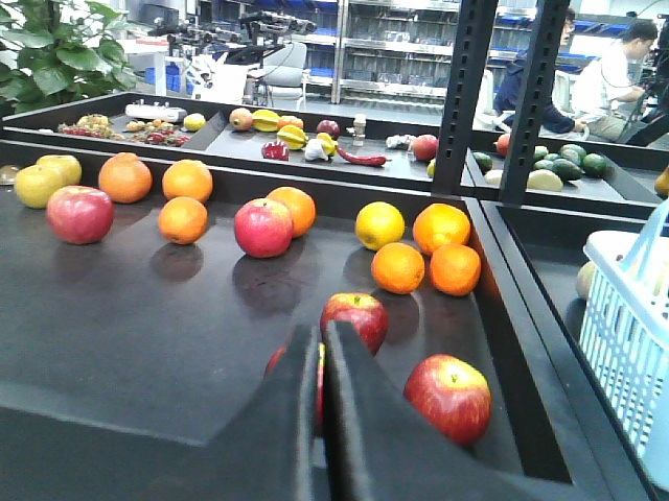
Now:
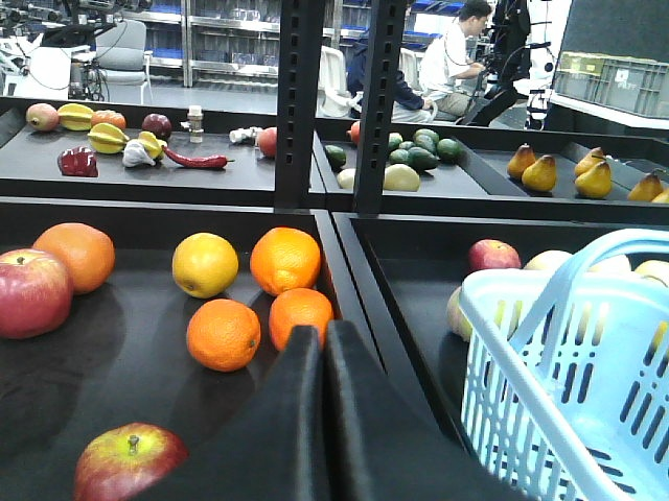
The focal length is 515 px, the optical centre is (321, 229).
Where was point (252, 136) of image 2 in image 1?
[406, 142]
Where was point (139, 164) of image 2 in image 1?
[316, 158]
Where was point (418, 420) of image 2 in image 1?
on the gripper
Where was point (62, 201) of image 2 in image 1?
[276, 175]
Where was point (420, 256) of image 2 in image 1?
[557, 244]
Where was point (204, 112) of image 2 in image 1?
[366, 120]
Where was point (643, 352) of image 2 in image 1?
out of view
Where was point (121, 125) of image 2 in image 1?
[301, 128]
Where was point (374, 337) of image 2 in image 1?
[514, 278]
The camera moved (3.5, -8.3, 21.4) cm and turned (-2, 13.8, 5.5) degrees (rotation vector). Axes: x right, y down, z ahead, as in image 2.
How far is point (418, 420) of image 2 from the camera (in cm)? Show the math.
Same point in image 1: it moves with the camera, so can't triangulate
Depth by eye ≈ 7.9 cm
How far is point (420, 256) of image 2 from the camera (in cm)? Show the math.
Same point in image 1: (557, 244)
Lens distortion: small
Corrected for the turn = (557, 244) rotated by (2, -13.8, -5.5) degrees = (419, 210)
Disparity in y = 210 - 256 = -46 px
Pixels from centre = 210 - 229 = -19 px
Depth = (focal length * move down - pixels from centre * move ahead) / disparity = (515 * (-8.3) - (-19) * 21.4) / (-46) = (-4274.5 - (-406.6)) / (-46) = -3867.9 / (-46) = 84.1 cm
